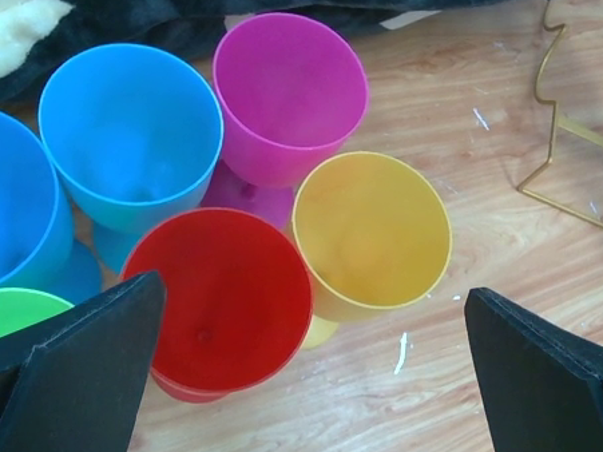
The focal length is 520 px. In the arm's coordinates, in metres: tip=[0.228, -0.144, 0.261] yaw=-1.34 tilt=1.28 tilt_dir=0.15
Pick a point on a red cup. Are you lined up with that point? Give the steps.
Red cup: pixel (234, 276)
Where the gripper would land if it went straight down: (225, 381)
Gap right in the picture ≈ -0.010 m
Gap up in the picture ≈ 0.045 m
Picture right, in the arm's axes = (cos(yaw), sin(yaw)) = (cos(-1.34), sin(-1.34)) = (0.229, -0.973)
Picture up, in the arm's axes = (-sin(yaw), cos(yaw)) = (0.973, 0.229)
Move = gap right × picture right + gap up × picture up = -0.010 × (0.229, -0.973) + 0.045 × (0.973, 0.229) = (0.041, 0.020) m
Goal = tip + move = (0.228, -0.144) + (0.041, 0.020) = (0.269, -0.124) m
Distance to move = √(0.041² + 0.020²) = 0.046 m
Lined up (within 0.02 m)? 0.046 ≥ 0.02, so no
